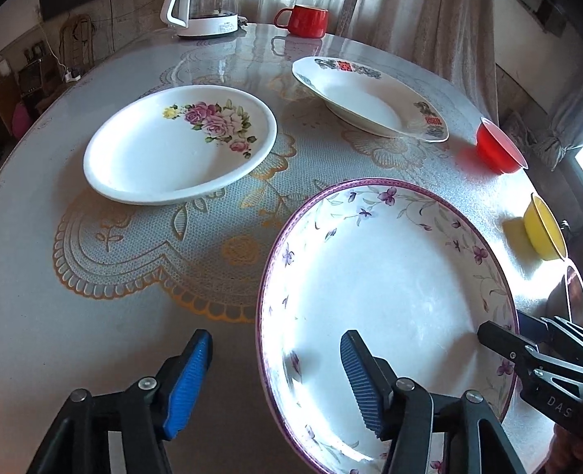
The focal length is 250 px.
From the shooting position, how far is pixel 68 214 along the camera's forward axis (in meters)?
0.138

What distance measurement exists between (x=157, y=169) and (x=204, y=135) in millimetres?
51

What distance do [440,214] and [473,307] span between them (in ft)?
0.260

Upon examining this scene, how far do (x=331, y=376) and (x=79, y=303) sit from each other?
156 mm

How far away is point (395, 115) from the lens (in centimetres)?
29.2

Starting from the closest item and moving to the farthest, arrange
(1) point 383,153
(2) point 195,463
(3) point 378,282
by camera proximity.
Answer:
(2) point 195,463 → (3) point 378,282 → (1) point 383,153

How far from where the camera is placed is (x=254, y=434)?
0.319ft

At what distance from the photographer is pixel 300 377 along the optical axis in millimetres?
111

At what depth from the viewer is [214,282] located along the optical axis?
13.6 centimetres

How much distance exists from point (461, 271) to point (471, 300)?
0.025 meters

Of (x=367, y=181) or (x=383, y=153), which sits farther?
(x=383, y=153)

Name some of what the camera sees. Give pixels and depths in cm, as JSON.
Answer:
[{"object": "rose-patterned plate", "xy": [180, 144], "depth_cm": 18.5}]

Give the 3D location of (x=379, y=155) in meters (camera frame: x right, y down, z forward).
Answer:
(0.088, -0.083, 0.233)

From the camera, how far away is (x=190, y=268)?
0.452ft

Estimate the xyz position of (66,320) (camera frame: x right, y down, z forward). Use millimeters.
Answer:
(-139, 47, 102)

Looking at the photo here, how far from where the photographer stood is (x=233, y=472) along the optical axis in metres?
0.083

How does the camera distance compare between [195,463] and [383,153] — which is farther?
[383,153]

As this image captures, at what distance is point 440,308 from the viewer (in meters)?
0.152
